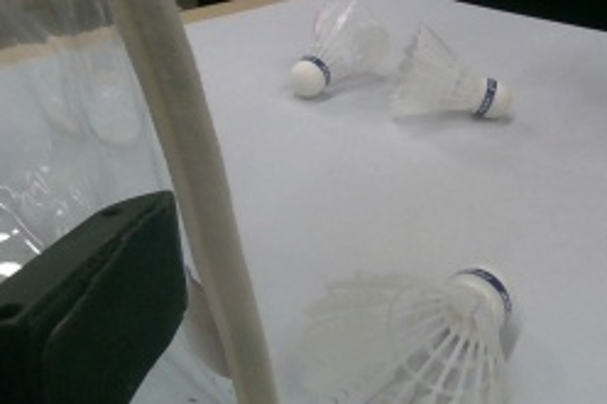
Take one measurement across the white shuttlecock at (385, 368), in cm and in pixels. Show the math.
Real size ≈ 7.0 cm
Opposite edges: (307, 368), (505, 368)
Size in pixels = 505 - 307 = 198 px
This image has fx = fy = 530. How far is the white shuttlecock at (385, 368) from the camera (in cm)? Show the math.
Depth = focal length · real size / size in pixels = 530 · 7.0 / 198 = 18.7 cm
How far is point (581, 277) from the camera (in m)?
0.239
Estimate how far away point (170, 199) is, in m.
0.088
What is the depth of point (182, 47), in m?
0.096
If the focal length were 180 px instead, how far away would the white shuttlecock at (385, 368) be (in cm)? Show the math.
Depth = focal length · real size / size in pixels = 180 · 7.0 / 198 = 6.4 cm
